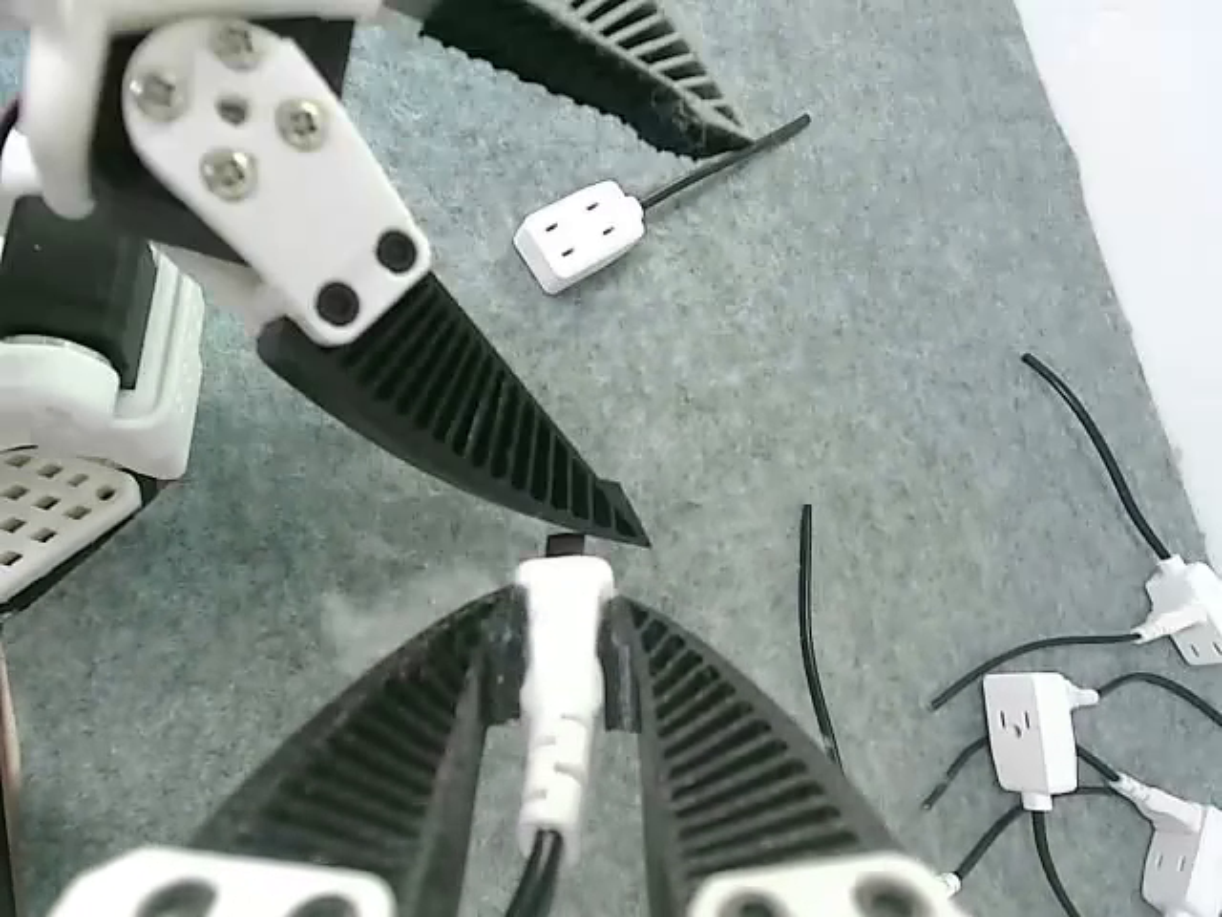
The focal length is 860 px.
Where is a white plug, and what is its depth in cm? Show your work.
Pixel: (1028, 705)
Edges: (1041, 673), (1041, 810)
Size in the image = 810 - 673 = 137 px
True size: about 5.7 cm
Distance = focal length * true size / size in the image = 860 * 5.7 / 137 = 35.8 cm
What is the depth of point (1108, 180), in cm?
50.6
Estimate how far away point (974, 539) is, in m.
0.421
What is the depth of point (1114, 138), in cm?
50.0
